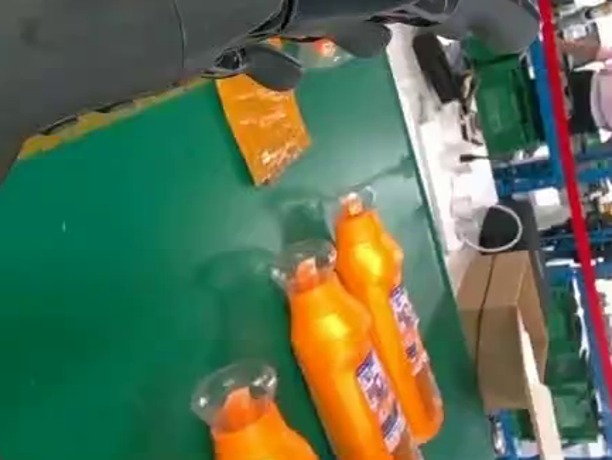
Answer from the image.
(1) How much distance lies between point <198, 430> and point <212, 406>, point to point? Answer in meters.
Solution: approx. 0.033 meters
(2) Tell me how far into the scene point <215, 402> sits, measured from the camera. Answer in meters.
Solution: approx. 0.426 meters
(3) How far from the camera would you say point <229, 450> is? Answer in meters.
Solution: approx. 0.424 meters
